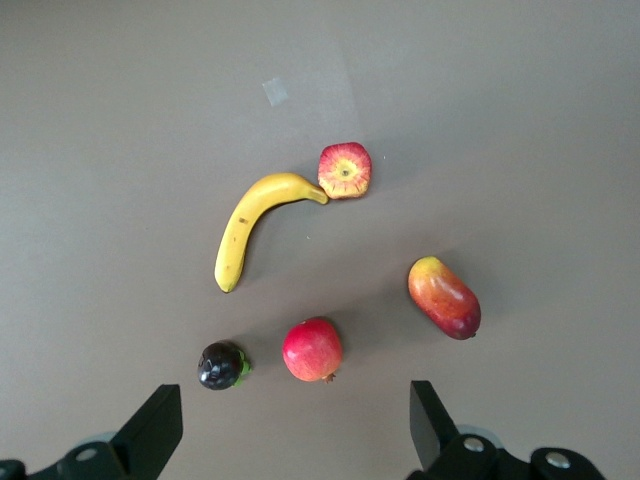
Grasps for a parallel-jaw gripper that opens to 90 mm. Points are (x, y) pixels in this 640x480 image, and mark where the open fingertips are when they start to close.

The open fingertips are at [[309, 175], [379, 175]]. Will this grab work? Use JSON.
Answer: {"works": true}

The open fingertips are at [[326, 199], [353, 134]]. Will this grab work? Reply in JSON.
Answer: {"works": true}

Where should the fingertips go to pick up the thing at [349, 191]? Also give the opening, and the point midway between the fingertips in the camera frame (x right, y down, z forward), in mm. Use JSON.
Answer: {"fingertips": [[311, 169], [378, 169]], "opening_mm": 81, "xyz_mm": [26, -90, 468]}

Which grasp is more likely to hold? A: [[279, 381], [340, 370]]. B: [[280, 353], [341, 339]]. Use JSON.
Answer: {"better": "B", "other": "slips"}

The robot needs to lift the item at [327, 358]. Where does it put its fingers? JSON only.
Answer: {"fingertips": [[279, 344], [346, 353]]}

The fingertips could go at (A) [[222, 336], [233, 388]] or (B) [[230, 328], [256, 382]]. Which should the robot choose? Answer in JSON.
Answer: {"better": "A", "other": "slips"}

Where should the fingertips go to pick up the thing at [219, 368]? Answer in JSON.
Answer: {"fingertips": [[196, 348], [248, 376]]}

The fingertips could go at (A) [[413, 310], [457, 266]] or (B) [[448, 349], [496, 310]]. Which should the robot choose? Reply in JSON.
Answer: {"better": "A", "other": "slips"}

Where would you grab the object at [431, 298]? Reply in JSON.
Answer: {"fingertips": [[420, 319], [468, 276]]}

